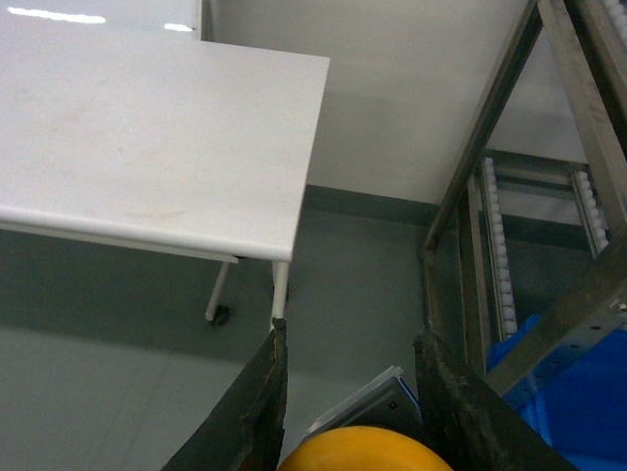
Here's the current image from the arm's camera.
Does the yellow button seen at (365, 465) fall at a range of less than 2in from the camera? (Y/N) N.
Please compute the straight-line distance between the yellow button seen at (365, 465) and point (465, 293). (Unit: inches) Approximately 42.4in.
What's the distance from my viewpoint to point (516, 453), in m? Approximately 0.063m.
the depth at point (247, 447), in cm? Approximately 6.4cm.
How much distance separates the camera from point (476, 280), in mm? Approximately 1028mm.
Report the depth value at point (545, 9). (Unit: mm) Approximately 809mm.
